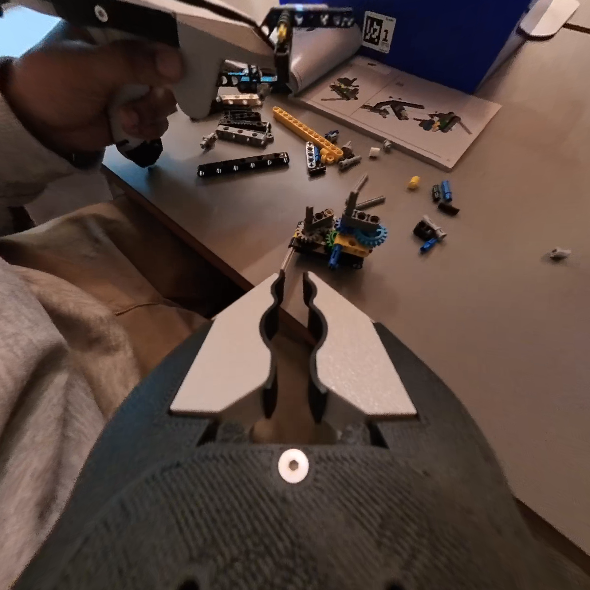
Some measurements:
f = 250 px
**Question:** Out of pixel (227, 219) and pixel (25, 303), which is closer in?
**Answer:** pixel (25, 303)

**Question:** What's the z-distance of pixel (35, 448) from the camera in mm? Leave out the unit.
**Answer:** 106

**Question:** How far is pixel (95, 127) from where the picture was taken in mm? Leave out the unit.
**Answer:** 196

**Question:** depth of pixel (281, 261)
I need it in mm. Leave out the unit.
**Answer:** 193

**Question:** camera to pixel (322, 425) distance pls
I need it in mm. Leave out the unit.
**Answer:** 192

